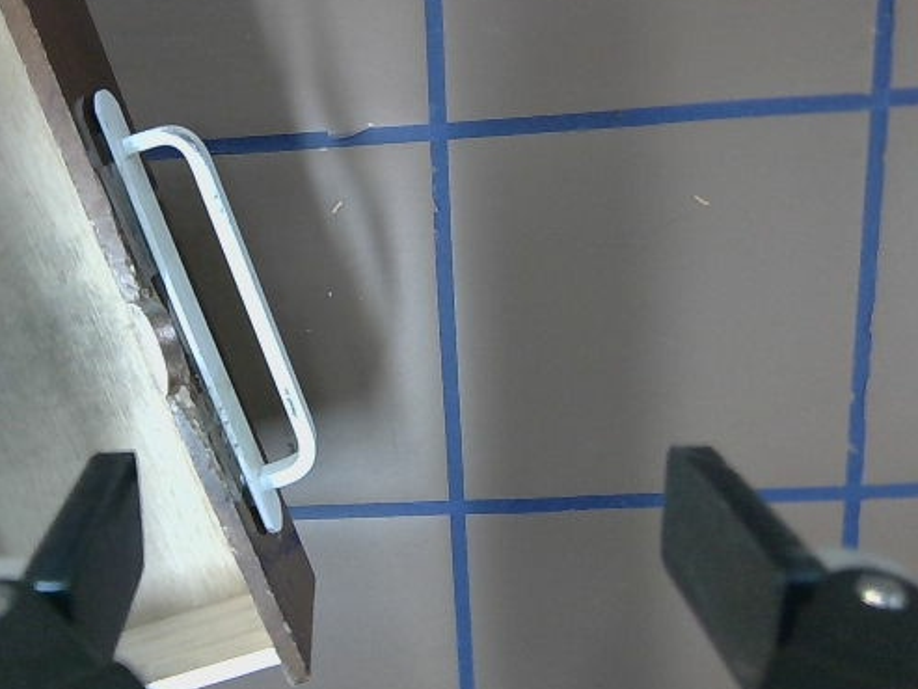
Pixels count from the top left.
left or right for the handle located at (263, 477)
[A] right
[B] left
[B]
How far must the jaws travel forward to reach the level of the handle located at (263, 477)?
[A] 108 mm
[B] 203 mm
[B]
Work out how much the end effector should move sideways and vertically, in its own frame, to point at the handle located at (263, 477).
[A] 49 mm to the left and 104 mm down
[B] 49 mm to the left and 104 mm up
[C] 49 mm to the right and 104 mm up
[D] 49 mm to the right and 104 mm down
[A]
